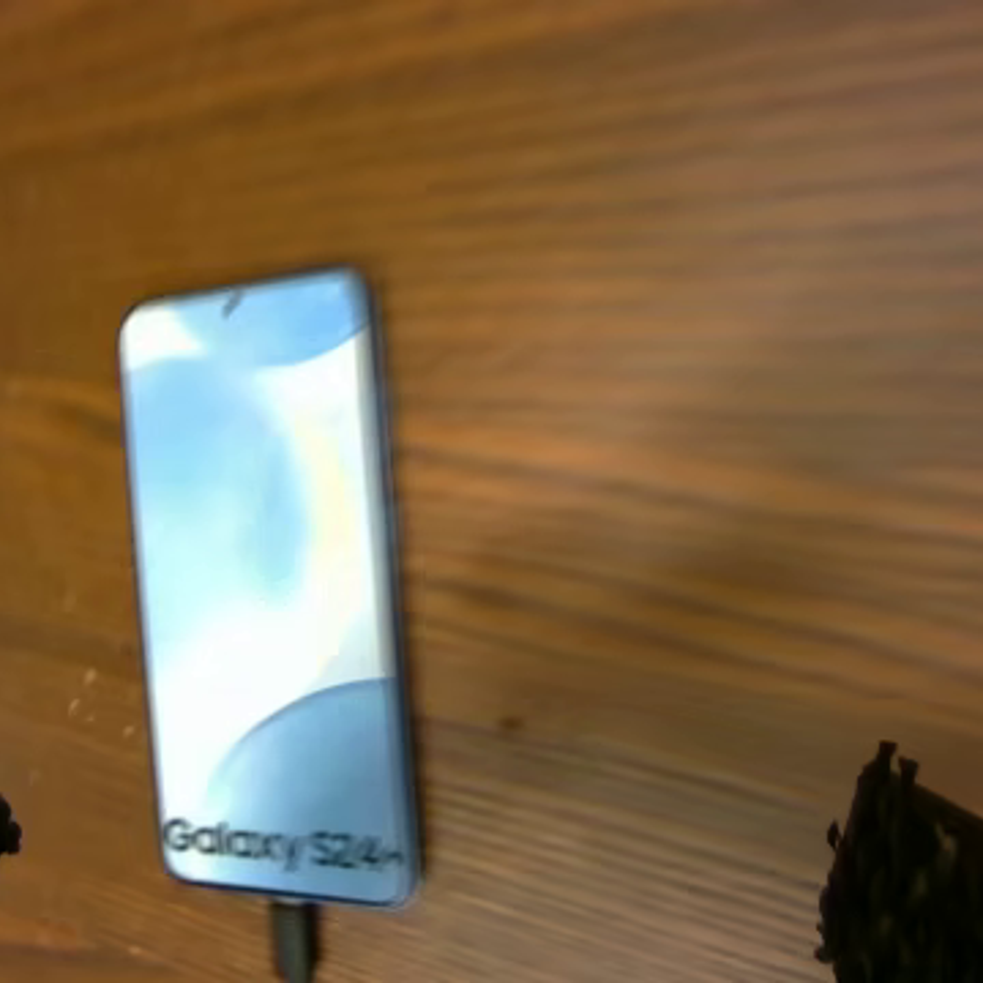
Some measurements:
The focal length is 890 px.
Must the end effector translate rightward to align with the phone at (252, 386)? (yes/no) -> no
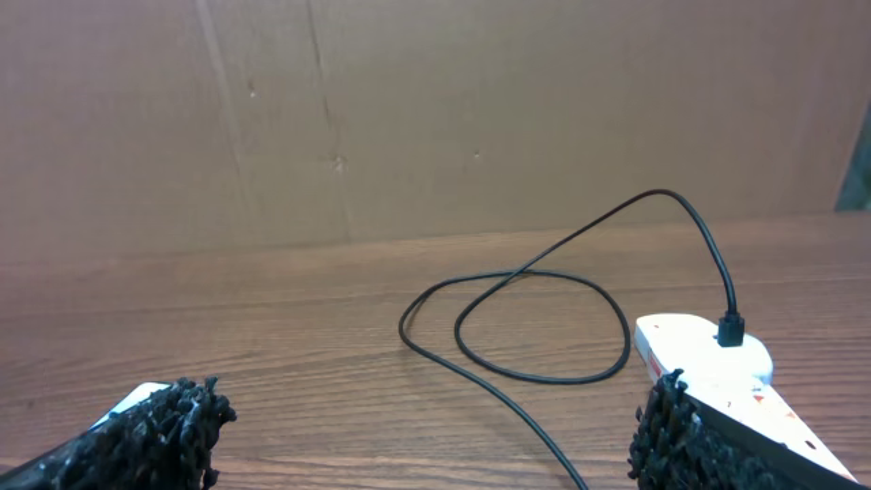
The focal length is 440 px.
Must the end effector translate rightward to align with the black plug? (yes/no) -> yes
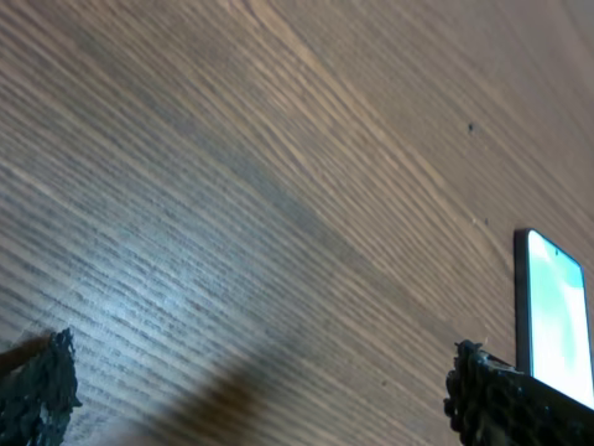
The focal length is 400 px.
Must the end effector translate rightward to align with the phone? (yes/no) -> yes
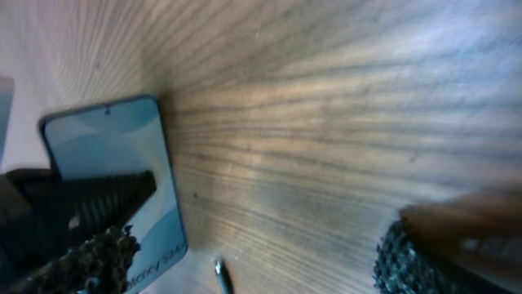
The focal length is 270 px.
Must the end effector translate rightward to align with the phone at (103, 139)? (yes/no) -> no
